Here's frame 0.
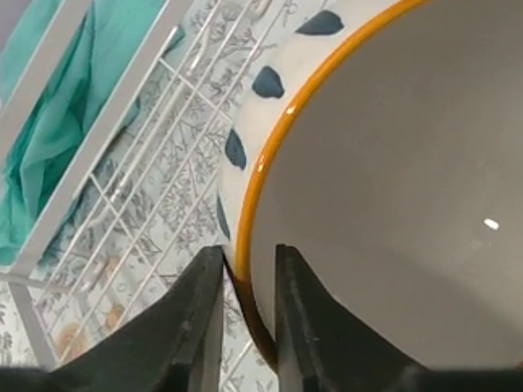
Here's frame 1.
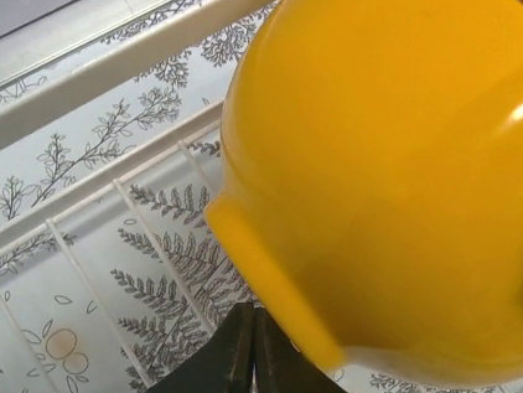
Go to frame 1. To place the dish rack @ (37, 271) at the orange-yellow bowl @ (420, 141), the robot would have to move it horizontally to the right in the image.
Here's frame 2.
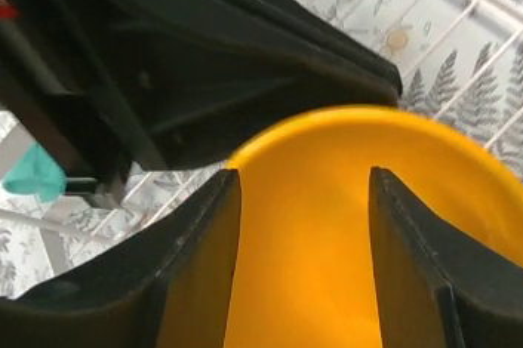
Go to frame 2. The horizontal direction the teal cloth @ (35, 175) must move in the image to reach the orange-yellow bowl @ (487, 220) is right.
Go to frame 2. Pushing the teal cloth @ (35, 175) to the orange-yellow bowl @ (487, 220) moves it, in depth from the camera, closer
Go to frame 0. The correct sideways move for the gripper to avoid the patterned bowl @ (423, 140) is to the left.
